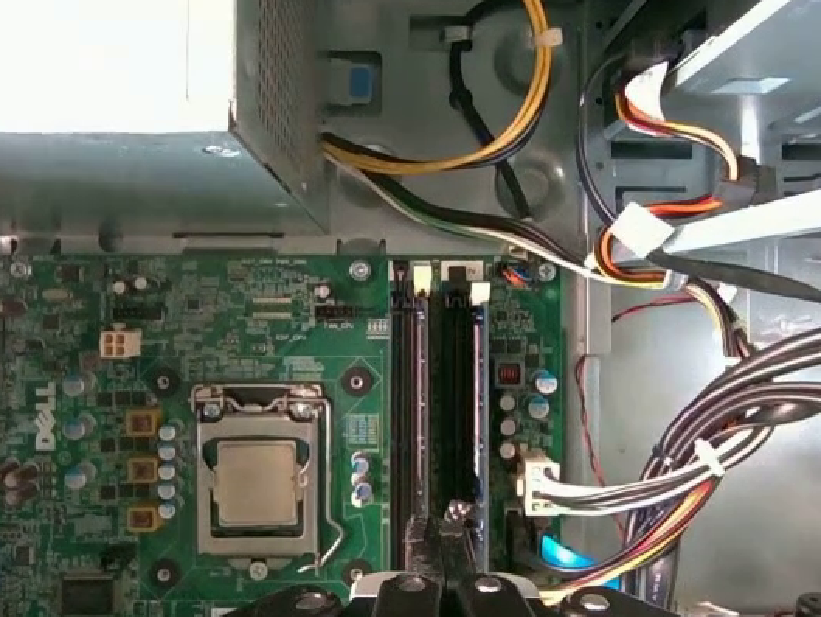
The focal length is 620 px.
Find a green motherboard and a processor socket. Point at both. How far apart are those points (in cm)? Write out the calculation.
Green motherboard: pixel (107, 387), depth ≈ 23.9 cm
Processor socket: pixel (256, 473), depth ≈ 23.3 cm
Difference in the image plane ≈ 6.7 cm
Depth difference = 23.9 - 23.3 = 0.6 cm
Total distance = √(difference in the image plane² + depth difference²) = √(6.7² + 0.6²) = 6.7 cm
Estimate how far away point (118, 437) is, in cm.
23.8
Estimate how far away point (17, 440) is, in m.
0.238
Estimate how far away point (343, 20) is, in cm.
25.1
